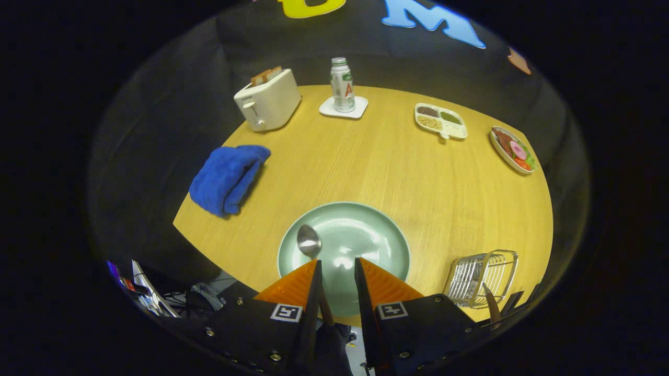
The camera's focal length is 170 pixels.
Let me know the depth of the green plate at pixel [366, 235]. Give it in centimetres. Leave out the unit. 25.5
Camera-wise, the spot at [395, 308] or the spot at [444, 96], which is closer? spot at [395, 308]
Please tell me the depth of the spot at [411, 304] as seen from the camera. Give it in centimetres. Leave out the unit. 6.2
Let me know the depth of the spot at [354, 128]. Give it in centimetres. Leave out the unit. 40.4
